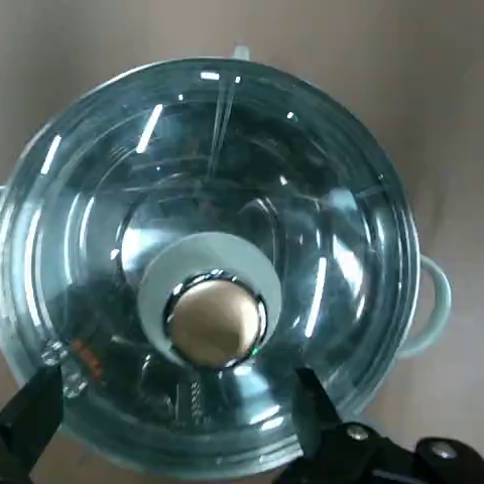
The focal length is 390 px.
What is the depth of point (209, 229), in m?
0.230
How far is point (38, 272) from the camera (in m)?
0.223
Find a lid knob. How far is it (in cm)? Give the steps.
Position in the image: (217, 318)
Edge pixels: (190, 360), (240, 285)
Size in the image = √((240 − 190)² + (360 − 285)²) = 90 px
Real size ≈ 3.8 cm
Depth = focal length × real size ÷ size in the image = 390 × 3.8 ÷ 90 = 16.5 cm
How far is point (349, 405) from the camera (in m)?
0.235
